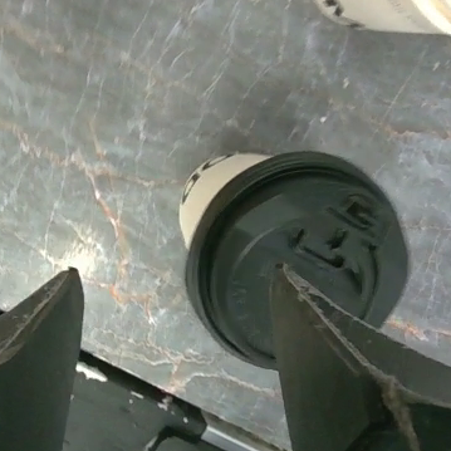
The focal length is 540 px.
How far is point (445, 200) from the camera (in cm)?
34.7
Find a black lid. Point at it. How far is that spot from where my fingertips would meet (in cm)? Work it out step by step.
Where the fingertips would meet: at (176, 281), depth ≈ 15.0 cm
Black lid: at (300, 212), depth ≈ 19.9 cm
Forward = object depth - fingertip depth = 19.9 - 15.0 = 4.9 cm
Right of the fingertips ≈ 4.5 cm
Down from the fingertips ≈ -2.0 cm
Straight-line distance = √(forward² + right² + down²) = √(4.9² + 4.5² + (-2.0)²) = 6.9 cm
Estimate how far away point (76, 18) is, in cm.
27.9
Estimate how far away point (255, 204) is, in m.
0.197
